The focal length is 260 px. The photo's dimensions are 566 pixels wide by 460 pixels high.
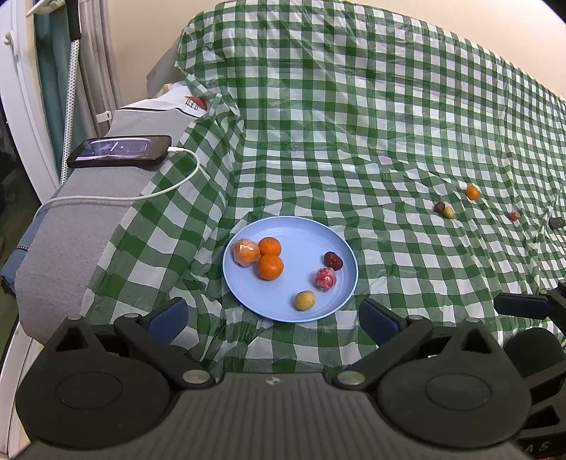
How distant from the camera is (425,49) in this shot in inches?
21.02

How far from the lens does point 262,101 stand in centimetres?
62.5

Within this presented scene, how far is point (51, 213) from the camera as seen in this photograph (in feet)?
0.748

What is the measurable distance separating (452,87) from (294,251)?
28.60 inches

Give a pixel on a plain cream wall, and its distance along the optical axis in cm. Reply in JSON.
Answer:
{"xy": [141, 46], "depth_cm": 68.0}

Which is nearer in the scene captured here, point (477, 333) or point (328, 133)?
point (477, 333)

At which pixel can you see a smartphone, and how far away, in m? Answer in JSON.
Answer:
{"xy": [120, 150], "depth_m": 0.322}

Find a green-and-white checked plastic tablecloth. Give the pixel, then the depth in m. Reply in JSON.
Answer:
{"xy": [353, 141], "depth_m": 0.664}

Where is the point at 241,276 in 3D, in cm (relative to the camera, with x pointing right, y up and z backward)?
(-5.0, -5.8, -37.9)

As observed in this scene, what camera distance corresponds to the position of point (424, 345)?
78mm

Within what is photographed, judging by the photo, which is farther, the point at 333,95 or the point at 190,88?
the point at 333,95

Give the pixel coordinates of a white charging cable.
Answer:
[166,190]

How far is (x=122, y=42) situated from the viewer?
0.656 m

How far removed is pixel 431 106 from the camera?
619 mm

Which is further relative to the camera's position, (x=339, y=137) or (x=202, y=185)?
(x=339, y=137)

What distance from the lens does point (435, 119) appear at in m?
0.631

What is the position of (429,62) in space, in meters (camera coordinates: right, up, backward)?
(0.458, 0.514, -0.555)

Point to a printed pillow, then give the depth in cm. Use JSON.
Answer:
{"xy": [180, 101], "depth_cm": 48.2}

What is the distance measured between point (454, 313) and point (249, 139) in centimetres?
61.7

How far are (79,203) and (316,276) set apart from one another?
0.331m

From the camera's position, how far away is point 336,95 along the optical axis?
2.030 feet

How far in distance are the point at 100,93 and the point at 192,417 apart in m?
1.010
